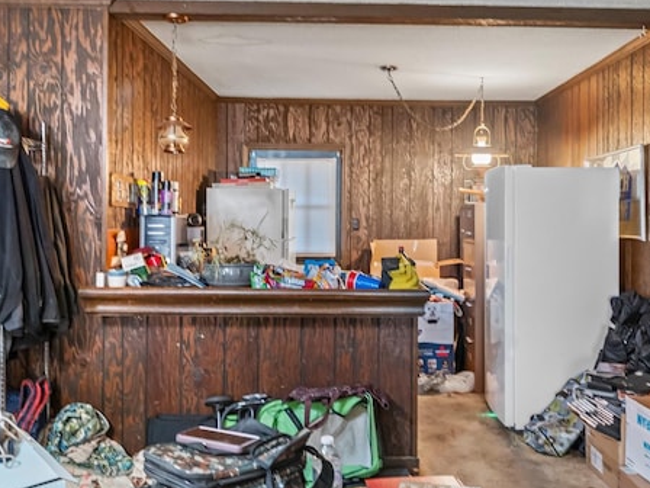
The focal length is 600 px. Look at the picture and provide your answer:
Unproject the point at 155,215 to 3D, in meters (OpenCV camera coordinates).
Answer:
(-1.05, -0.18, 3.79)

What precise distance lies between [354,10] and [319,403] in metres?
2.04

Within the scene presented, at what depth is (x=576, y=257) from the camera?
3836 millimetres

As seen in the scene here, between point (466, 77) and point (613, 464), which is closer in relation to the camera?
point (613, 464)

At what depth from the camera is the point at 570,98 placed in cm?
506

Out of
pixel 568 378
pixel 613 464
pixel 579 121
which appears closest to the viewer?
pixel 613 464

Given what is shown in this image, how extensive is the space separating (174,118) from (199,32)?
0.58 meters

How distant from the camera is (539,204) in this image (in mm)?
3813

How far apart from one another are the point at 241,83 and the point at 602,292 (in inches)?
136

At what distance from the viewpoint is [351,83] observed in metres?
5.22

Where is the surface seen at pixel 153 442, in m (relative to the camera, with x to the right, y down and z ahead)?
(-0.91, 1.05, 3.23)

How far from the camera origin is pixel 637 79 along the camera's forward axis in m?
3.85

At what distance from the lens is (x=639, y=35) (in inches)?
144

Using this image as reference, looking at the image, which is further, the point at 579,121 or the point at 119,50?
the point at 579,121

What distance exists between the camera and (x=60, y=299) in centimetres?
305

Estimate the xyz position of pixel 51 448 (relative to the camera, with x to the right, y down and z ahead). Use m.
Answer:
(-1.35, 1.01, 3.05)

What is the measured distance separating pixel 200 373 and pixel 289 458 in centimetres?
158

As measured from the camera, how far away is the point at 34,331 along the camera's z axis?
9.43ft

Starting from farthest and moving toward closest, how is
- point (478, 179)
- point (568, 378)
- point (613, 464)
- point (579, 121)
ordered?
1. point (478, 179)
2. point (579, 121)
3. point (568, 378)
4. point (613, 464)

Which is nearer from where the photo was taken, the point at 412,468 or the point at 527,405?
the point at 412,468

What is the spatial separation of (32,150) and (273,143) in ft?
9.87

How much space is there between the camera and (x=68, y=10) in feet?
10.7

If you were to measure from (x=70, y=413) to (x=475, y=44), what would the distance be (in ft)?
10.8
